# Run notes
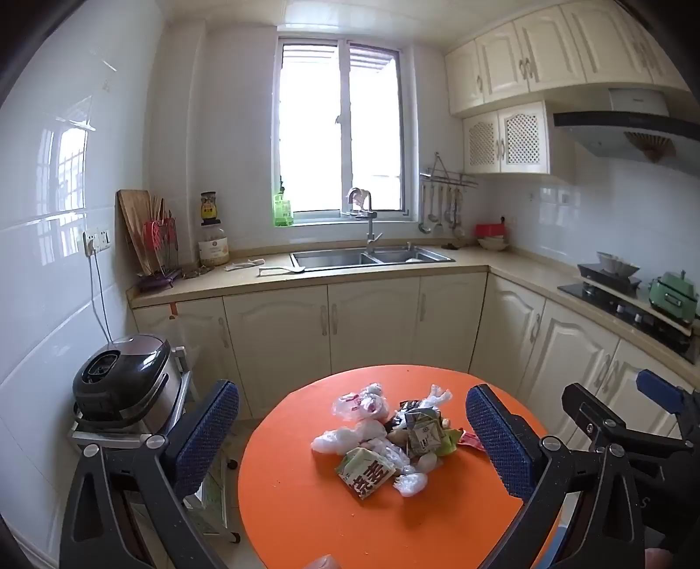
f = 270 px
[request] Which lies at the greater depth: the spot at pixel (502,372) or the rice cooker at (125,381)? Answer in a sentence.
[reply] Checking the spot at pixel (502,372) against the rice cooker at (125,381), the farther from the camera turns out to be the spot at pixel (502,372).
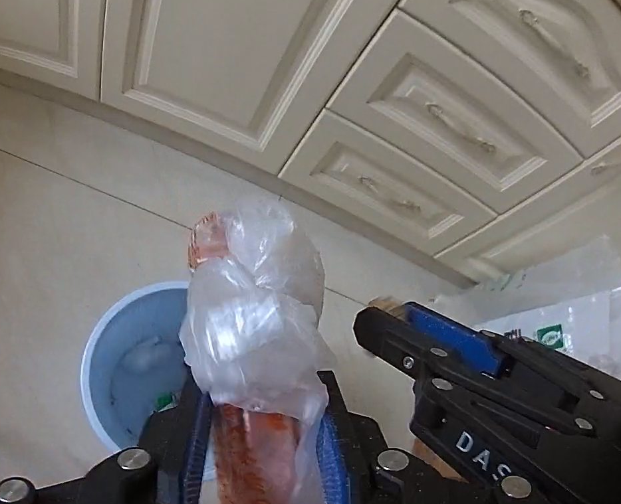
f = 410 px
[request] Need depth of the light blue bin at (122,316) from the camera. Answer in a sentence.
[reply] The image puts the light blue bin at (122,316) at a depth of 0.50m.
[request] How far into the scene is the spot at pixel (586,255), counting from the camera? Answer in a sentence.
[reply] From the lens, the spot at pixel (586,255) is about 0.72m away.
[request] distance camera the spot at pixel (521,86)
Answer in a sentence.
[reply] The spot at pixel (521,86) lies at roughly 0.54m from the camera.
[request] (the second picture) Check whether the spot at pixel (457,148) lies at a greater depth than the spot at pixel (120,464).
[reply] yes
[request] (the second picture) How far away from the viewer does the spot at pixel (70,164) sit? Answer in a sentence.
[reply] Relative to the camera, the spot at pixel (70,164) sits at a depth of 0.77m.
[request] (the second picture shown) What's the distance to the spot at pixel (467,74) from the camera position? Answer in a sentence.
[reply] The spot at pixel (467,74) is at a depth of 0.55m.
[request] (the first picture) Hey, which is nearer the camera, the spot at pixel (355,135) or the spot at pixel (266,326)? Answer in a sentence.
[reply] Looking at the spot at pixel (355,135) and the spot at pixel (266,326), the camera sits closer to the spot at pixel (266,326).
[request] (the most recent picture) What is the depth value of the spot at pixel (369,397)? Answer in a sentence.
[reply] The distance between the lens and the spot at pixel (369,397) is 0.87m.
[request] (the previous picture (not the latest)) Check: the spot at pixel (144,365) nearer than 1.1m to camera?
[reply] yes
